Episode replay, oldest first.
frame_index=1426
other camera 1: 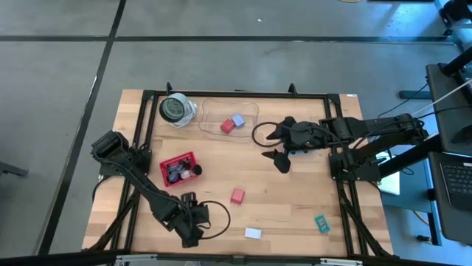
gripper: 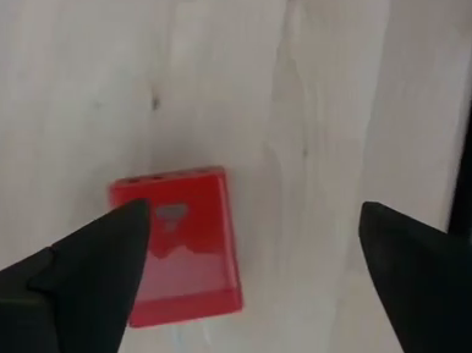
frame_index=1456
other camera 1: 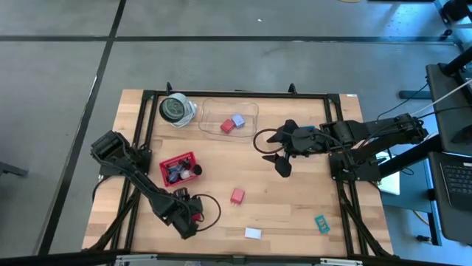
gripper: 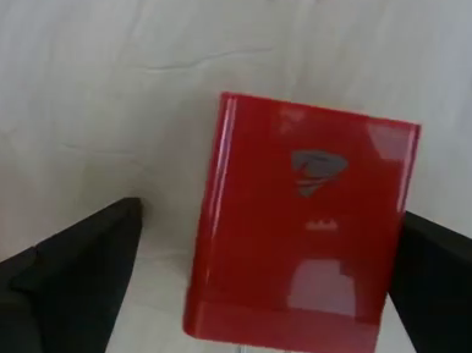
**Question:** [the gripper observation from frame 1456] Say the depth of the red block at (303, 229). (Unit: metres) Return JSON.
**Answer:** {"answer_m": 0.086}

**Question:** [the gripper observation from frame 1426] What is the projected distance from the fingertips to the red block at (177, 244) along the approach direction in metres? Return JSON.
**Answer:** {"answer_m": 0.030}

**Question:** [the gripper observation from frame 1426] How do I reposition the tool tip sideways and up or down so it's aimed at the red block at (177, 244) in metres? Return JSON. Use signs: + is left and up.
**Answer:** {"left_m": 0.025, "up_m": -0.029}

